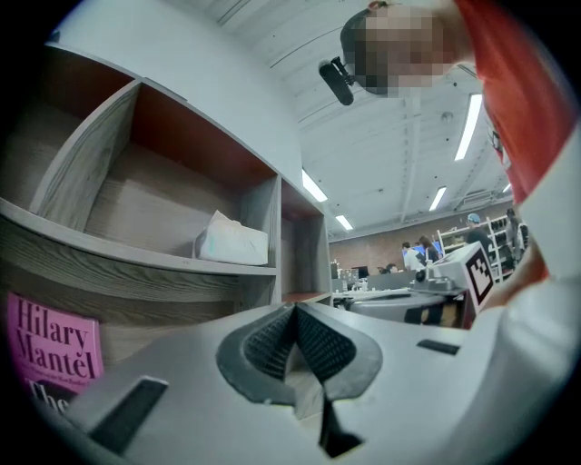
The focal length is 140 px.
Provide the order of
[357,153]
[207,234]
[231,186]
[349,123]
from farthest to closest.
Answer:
[357,153], [349,123], [231,186], [207,234]

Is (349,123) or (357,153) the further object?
(357,153)

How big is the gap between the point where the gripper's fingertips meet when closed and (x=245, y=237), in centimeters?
11.8

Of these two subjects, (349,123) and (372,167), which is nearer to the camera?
(349,123)

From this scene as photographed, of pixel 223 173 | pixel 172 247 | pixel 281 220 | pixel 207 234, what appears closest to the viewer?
pixel 207 234

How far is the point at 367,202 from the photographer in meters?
3.235

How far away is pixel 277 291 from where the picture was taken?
0.721ft

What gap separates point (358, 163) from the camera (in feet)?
7.080

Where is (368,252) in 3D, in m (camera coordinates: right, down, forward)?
(2.455, 0.637, 4.019)

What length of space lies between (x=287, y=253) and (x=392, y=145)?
8.298 feet

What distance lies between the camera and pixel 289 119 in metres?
0.787

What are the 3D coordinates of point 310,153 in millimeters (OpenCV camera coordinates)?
(319, -1282, 2044)

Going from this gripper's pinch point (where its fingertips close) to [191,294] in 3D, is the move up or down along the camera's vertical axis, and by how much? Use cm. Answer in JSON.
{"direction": "down", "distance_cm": 5.9}

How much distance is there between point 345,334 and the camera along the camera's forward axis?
0.196 feet

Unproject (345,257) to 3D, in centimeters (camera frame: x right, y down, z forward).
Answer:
(178.6, 83.9, 430.4)

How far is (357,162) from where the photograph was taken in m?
2.122

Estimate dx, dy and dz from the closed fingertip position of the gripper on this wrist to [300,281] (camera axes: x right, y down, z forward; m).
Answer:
(0.026, 0.124, 0.358)

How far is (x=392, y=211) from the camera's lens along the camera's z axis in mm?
3491

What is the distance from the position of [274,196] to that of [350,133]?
2.132 m

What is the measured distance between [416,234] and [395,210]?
3.706 ft

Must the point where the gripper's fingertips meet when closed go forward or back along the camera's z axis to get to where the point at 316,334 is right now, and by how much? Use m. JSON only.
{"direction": "back", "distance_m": 0.029}

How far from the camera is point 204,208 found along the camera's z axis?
268mm

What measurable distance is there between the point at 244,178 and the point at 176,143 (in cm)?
15.8

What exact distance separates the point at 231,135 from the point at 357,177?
2835 mm

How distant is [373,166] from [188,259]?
2.900 m

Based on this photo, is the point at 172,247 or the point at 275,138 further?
the point at 275,138

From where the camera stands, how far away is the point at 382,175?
92.09 inches
